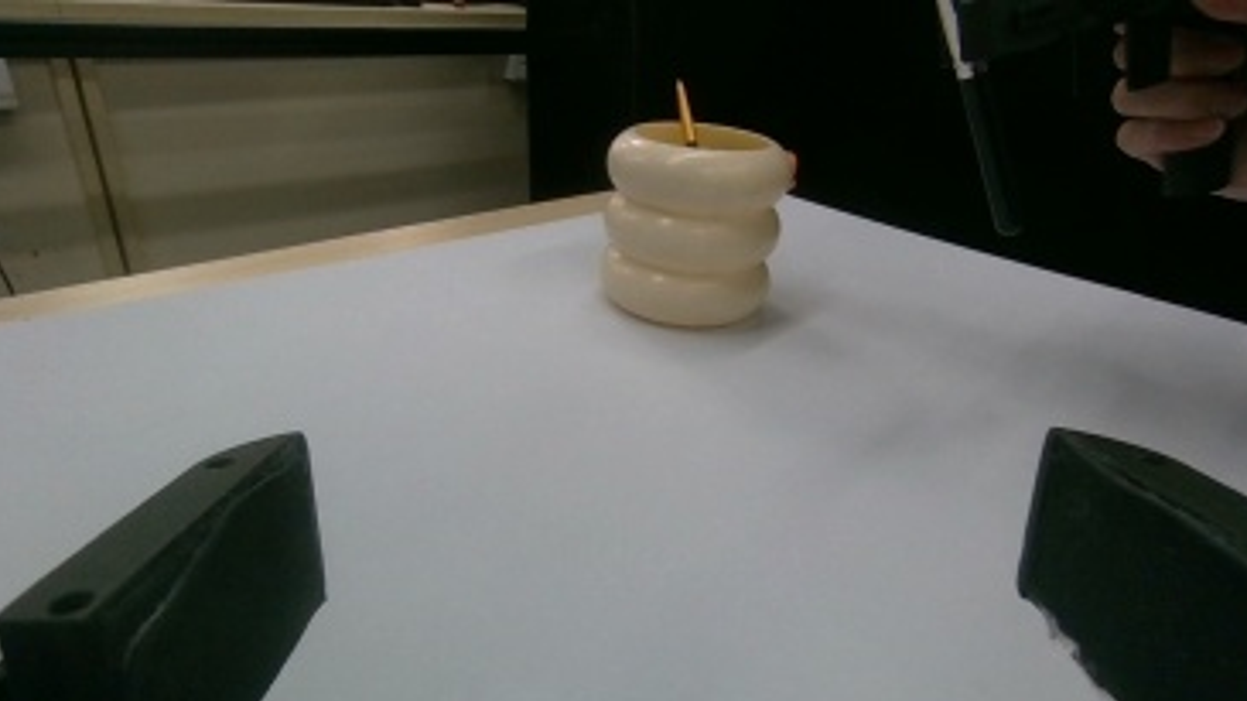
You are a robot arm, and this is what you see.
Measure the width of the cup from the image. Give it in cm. It's about 9.5 cm across.
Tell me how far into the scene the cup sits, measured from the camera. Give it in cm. About 39.4 cm from the camera.
